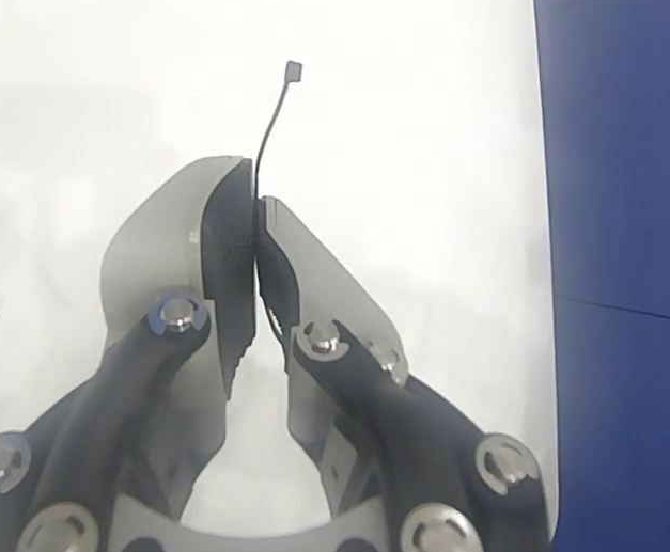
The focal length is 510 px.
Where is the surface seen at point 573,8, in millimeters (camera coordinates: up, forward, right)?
(242, 464, 217)

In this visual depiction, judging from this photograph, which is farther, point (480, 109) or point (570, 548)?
point (570, 548)

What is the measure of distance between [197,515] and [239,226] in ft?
0.72

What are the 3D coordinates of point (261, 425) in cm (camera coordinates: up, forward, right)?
(-8.5, 30.2, -4.3)

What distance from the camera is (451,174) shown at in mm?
373

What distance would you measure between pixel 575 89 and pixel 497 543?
1.628 feet

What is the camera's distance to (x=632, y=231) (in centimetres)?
47.3

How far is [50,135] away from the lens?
20.9 cm

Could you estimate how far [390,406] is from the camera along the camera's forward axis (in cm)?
8.4

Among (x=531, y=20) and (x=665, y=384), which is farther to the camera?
(x=665, y=384)

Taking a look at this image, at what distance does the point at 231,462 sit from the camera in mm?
292

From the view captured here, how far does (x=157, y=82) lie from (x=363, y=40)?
0.454ft

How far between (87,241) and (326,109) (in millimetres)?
157

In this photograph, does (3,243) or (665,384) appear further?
(665,384)

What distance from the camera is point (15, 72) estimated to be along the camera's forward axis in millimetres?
195

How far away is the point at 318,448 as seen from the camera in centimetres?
9.7

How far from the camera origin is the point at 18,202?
0.674 ft

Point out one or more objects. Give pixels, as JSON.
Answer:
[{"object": "zip tie", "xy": [266, 132]}]
